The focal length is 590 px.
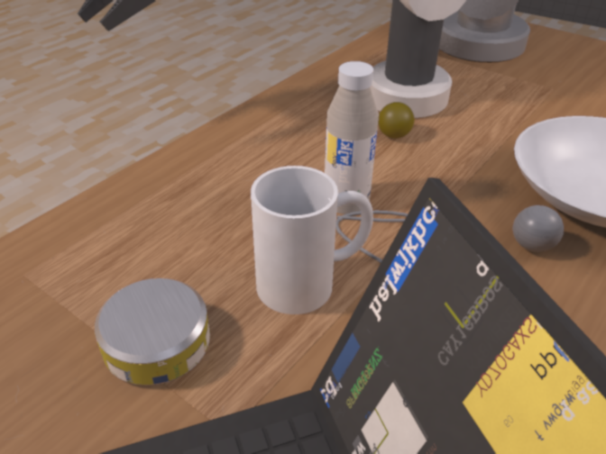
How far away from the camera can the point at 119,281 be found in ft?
1.71

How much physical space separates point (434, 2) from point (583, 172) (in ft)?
0.81

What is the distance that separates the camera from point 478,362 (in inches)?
11.44

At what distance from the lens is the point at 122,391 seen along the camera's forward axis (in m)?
0.43

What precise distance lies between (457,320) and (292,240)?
16.5cm

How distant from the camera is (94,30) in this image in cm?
268.0

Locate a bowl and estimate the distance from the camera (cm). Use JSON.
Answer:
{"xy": [605, 171], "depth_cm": 65.0}

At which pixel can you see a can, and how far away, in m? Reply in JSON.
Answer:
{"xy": [152, 331], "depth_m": 0.432}

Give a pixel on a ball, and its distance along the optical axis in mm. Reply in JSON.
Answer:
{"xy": [396, 120], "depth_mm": 676}

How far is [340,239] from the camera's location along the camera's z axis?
56.7 cm

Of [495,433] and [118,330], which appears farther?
[118,330]

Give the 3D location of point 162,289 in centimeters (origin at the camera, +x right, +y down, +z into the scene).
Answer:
(-11.2, 5.0, 46.5)

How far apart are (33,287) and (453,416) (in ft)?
1.25

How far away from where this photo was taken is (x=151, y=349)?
16.55 inches

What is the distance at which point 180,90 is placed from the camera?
2232mm

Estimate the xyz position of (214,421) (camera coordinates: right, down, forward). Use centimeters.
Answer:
(-6.1, 13.4, 40.4)

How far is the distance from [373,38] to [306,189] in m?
0.53

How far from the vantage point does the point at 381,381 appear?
35.6cm

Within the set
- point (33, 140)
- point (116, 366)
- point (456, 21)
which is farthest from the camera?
point (33, 140)

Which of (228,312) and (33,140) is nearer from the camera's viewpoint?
(228,312)
